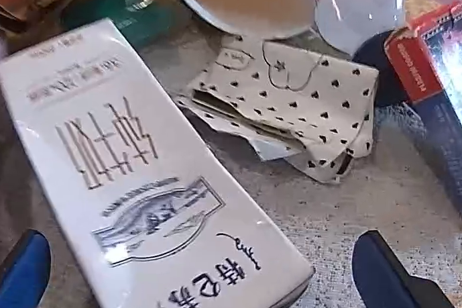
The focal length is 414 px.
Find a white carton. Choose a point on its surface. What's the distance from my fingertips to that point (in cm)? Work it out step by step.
Where the fingertips would meet: at (208, 243), depth ≈ 12.9 cm
White carton: at (138, 182), depth ≈ 12.4 cm
Forward = object depth - fingertip depth = 12.4 - 12.9 = -0.5 cm
Right of the fingertips ≈ -2.2 cm
Down from the fingertips ≈ -2.0 cm
Straight-line distance = √(forward² + right² + down²) = √((-0.5)² + (-2.2)² + (-2.0)²) = 3.0 cm
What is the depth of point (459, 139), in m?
0.15
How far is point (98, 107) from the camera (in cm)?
14.1
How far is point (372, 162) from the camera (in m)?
0.17
